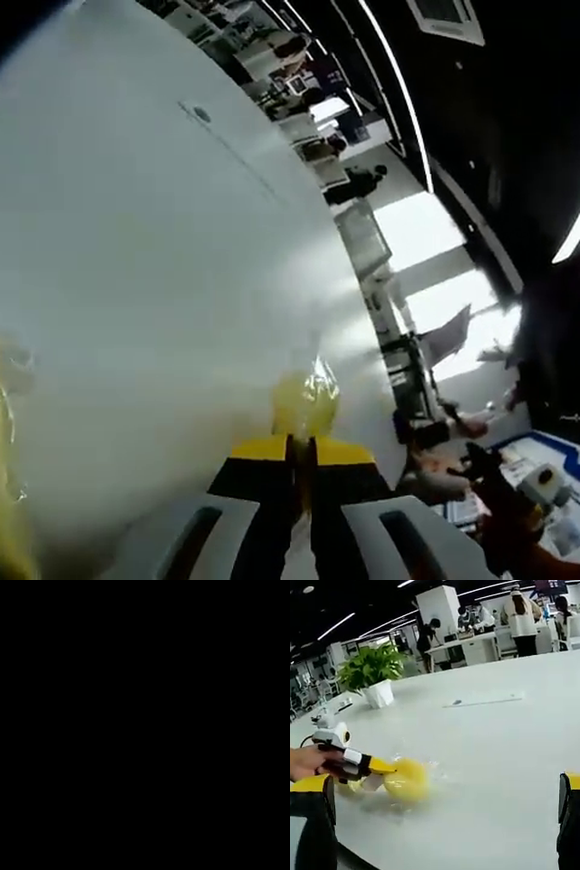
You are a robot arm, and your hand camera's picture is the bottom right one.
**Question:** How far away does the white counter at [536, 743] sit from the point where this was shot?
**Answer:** 14.8 inches.

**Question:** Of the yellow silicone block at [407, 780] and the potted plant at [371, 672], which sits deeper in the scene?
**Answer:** The potted plant.

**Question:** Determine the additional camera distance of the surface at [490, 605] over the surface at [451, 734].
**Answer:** 181.4 inches.

